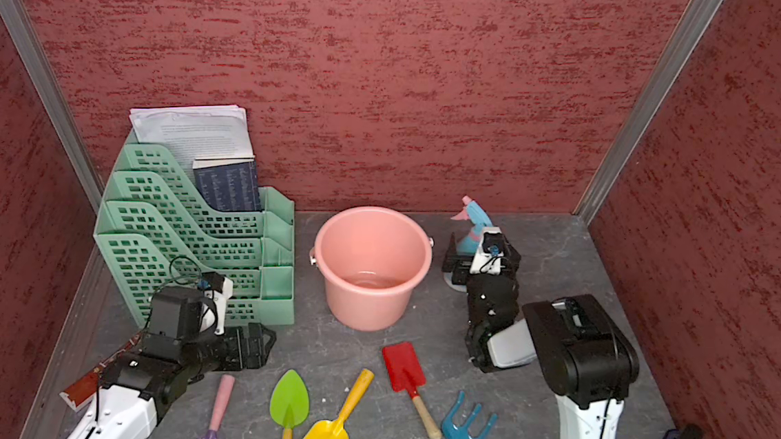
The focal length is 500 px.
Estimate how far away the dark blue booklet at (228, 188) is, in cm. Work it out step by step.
Endpoints: (198, 191), (257, 185)
True size: about 12.9 cm
Apparent size = sqrt((257 - 198)^2 + (191 - 185)^2) = 59 px
Depth = focal length * true size / apparent size = 500 * 12.9 / 59 = 109.3 cm
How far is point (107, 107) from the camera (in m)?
1.038
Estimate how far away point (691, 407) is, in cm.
91.0
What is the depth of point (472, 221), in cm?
98.6
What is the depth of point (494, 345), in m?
0.811
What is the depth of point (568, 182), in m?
1.198
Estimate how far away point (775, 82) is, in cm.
74.7
